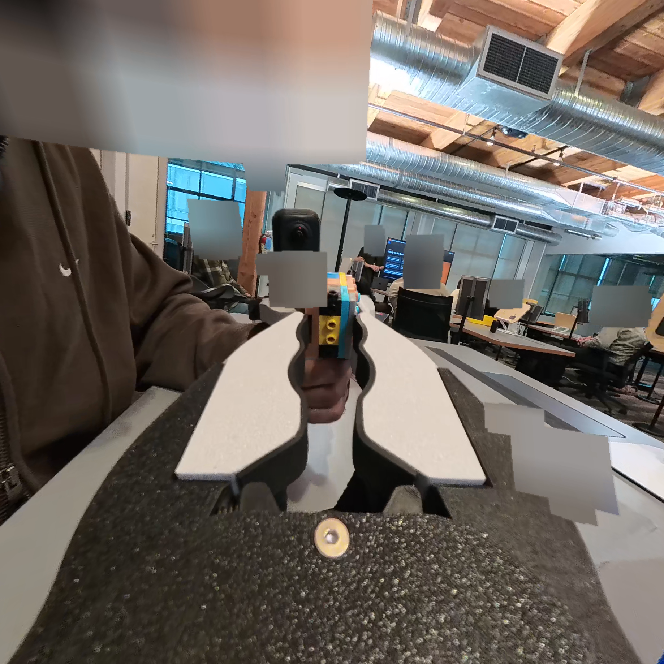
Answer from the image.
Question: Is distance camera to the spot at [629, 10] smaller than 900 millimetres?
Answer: No

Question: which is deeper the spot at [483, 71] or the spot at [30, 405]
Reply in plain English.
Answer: Of the spot at [483, 71] and the spot at [30, 405], the more distant from the viewpoint is the spot at [483, 71].

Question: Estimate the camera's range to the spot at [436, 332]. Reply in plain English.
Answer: The distance from the camera to the spot at [436, 332] is 2273 millimetres.

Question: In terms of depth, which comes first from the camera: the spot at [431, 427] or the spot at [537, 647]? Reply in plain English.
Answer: Between the spot at [537, 647] and the spot at [431, 427], the nearer to the camera turns out to be the spot at [537, 647].

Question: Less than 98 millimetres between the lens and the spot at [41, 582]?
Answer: No

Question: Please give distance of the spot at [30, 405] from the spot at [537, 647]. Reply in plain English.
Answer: As the crow flies, the spot at [30, 405] to the spot at [537, 647] is 271 millimetres.

